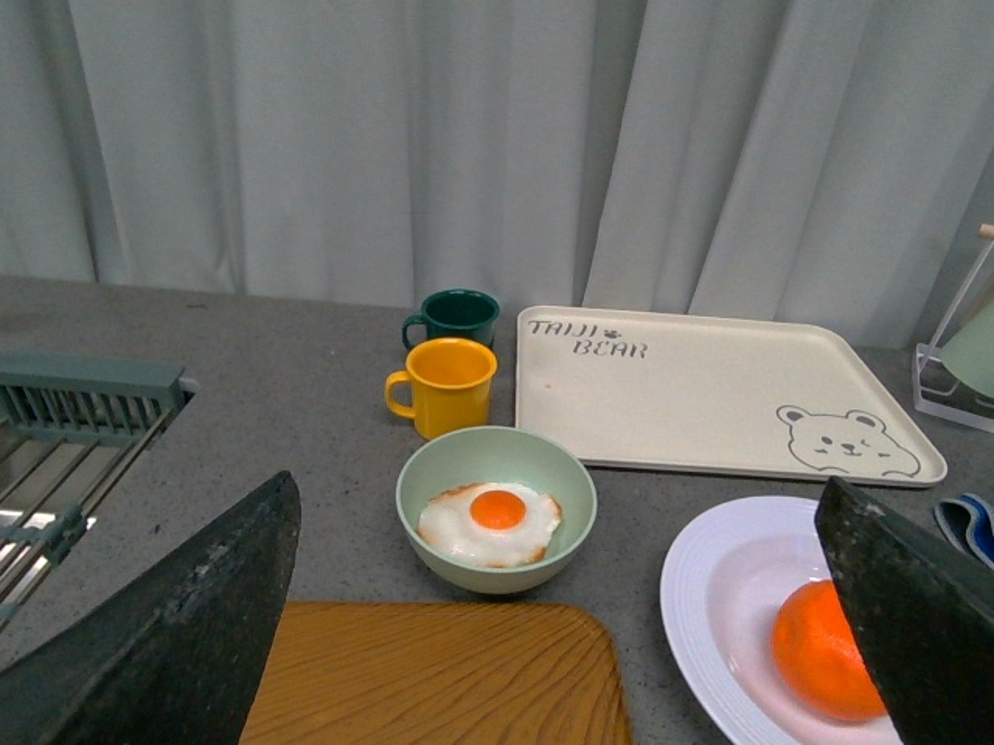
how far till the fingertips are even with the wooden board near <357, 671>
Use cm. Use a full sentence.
Ignoring sideways offset, the wooden board near <357, 671> is ahead of the fingertips along the gripper's axis by 13.9cm.

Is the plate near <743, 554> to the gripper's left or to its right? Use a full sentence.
In the photo, the plate near <743, 554> is found to the right of the gripper.

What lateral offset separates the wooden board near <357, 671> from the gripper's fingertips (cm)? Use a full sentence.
The arm's lateral step to align the jaws with the wooden board near <357, 671> is 8.7cm to the left.

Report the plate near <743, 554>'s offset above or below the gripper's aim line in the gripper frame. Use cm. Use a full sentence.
In the end effector's frame, the vertical correction needed to align with the plate near <743, 554> is 24.8cm down.

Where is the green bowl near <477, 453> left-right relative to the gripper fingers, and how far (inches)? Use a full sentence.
Lining my fingers up with the green bowl near <477, 453> takes a sideways move of 0.9in to the left.

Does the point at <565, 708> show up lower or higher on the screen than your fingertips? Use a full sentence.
The point at <565, 708> is lower in the shot.

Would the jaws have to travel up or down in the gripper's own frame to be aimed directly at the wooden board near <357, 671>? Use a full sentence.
For pointing at the wooden board near <357, 671>, the required vertical shift in the end effector's frame is down.

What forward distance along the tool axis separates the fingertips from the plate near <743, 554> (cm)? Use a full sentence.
In the pointing direction, the distance still to close between the jaws and the plate near <743, 554> is 22.8cm.

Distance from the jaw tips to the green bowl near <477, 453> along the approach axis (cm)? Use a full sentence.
The green bowl near <477, 453> lies ahead of the gripper tips, along the gripper axis, by 29.8cm.

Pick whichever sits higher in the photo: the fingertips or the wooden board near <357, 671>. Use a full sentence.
The fingertips are higher in the photo.

